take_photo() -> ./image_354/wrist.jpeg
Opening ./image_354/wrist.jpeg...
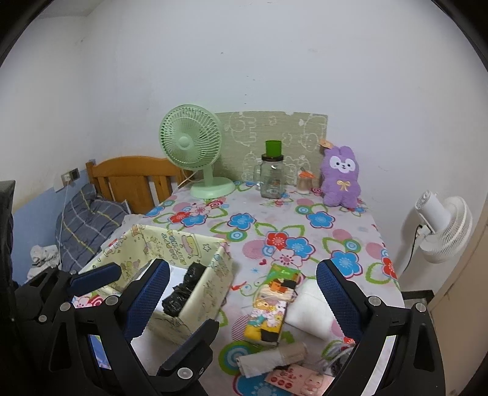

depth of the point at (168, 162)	800 millimetres.
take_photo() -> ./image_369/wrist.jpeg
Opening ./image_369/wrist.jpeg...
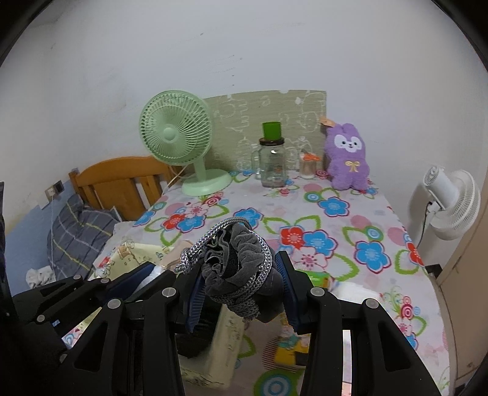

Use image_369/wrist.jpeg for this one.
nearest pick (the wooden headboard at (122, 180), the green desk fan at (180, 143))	The green desk fan.
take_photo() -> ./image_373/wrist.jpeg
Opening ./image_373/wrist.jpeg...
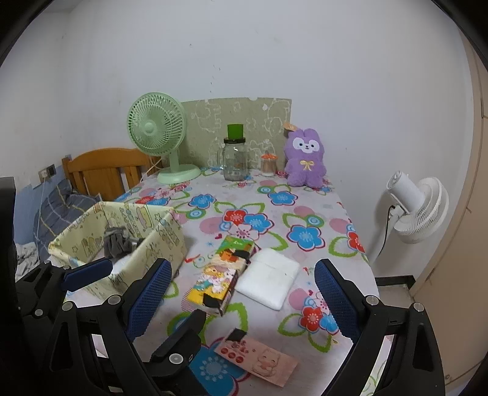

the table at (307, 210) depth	457 millimetres.
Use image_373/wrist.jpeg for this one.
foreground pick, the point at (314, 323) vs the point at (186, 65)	The point at (314, 323).
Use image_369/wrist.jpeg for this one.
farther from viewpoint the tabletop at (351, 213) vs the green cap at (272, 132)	The green cap.
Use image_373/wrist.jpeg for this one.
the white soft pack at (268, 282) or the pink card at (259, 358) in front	The pink card.
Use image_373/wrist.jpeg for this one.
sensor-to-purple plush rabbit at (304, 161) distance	556 millimetres.
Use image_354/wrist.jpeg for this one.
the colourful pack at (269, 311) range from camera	247 millimetres.
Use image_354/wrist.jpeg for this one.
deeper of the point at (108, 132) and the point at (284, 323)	The point at (108, 132).
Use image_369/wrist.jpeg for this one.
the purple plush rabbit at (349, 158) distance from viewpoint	460 millimetres.
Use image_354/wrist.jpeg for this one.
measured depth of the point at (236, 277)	338 millimetres.
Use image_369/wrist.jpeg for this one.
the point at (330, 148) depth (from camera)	497 millimetres.
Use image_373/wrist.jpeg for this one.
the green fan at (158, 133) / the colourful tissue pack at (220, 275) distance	462 millimetres.
